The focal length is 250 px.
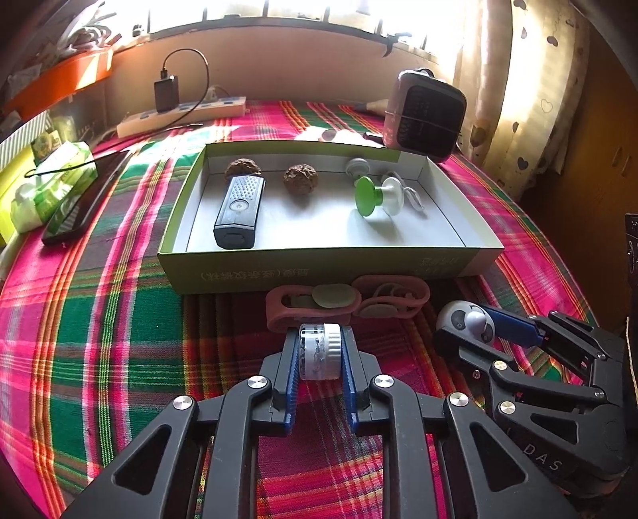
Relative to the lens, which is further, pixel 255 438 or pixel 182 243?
pixel 182 243

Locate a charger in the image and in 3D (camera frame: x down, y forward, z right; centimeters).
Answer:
[166, 94], at (-31.3, 28.8, -27.1)

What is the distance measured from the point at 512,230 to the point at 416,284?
0.238 meters

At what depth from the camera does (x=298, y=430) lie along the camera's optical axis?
3.90 inches

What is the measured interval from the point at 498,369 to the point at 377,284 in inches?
3.39

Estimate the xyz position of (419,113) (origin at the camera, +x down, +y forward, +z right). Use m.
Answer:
(-0.214, 0.263, 0.136)

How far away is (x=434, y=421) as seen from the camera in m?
0.062

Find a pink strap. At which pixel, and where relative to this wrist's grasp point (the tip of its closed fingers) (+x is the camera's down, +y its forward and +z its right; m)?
[342, 301], offset (-0.020, -0.006, 0.012)

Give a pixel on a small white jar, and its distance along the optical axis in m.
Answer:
(319, 350), 0.102 m

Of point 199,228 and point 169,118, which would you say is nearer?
point 199,228

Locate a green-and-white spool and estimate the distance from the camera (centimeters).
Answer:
(377,196), 18.4 centimeters

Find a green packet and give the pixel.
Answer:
(52, 179)

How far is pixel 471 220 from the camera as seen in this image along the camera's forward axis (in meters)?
0.192

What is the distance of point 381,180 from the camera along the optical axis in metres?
0.242

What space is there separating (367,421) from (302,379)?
0.049 metres

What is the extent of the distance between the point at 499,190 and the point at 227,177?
446mm

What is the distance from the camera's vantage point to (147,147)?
0.259 meters

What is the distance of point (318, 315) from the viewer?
0.118m

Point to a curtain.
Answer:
[530, 80]

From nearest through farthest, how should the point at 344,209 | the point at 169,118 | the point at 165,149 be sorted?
the point at 344,209, the point at 165,149, the point at 169,118

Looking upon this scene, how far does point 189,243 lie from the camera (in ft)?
0.511

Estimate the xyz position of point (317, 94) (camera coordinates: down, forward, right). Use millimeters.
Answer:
(-426, 483, -4)

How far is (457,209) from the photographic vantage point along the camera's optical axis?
0.686 ft
